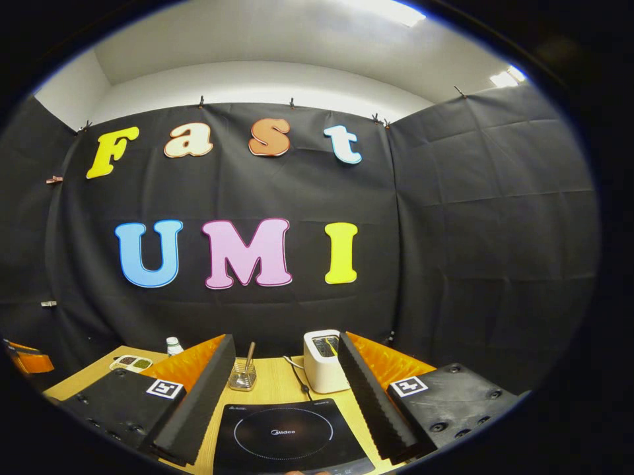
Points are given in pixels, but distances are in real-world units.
Measured point to point, the point at (120, 180) and the point at (417, 304) are 1598 mm apart.
The estimated depth of the point at (230, 187) from the camera is 843 mm.
The distance from the camera to the point at (417, 304) is 952 mm.
The camera is separated from the point at (274, 233) by 886 mm.
Looking through the camera, the point at (193, 247) is about 769 mm away.
From where the picture was taken, the point at (130, 305) is about 628 mm away.
The point at (120, 180) sits 634 mm from the camera.
